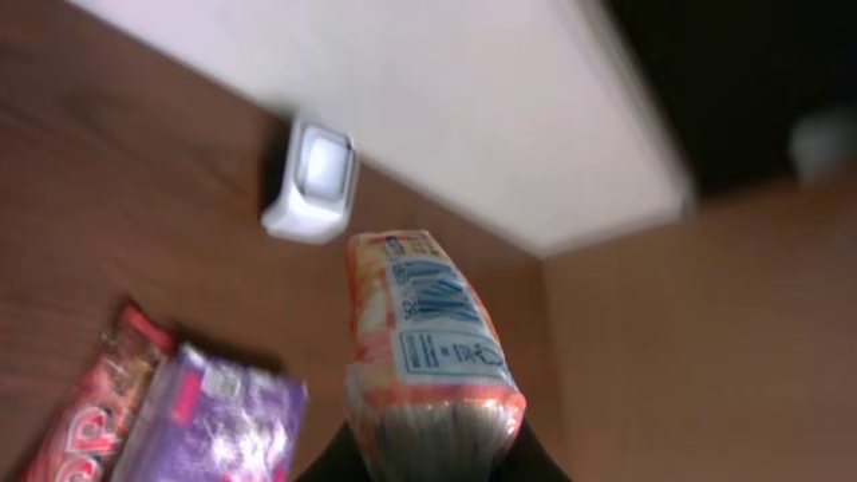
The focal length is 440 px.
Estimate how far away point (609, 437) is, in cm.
95.7
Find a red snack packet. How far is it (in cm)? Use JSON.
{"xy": [85, 439], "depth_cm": 31.6}
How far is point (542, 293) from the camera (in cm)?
110.7
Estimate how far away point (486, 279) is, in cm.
89.0
